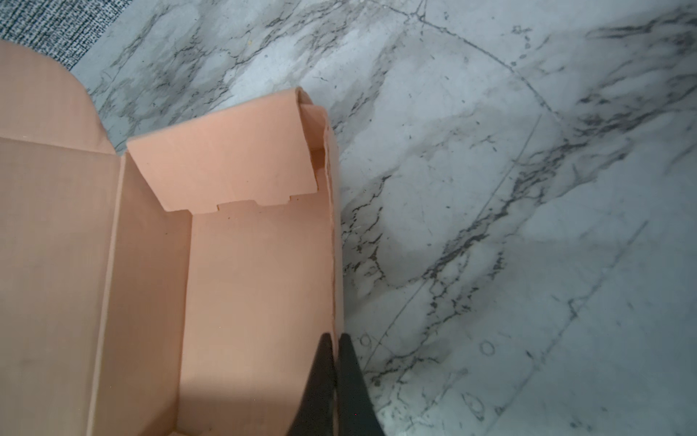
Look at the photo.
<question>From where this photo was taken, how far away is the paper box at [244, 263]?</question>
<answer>13.4 cm</answer>
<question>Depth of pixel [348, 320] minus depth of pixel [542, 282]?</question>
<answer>2.7 cm</answer>
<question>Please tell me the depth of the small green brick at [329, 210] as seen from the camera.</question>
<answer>I can't answer that: there isn't a small green brick in the photo.</answer>
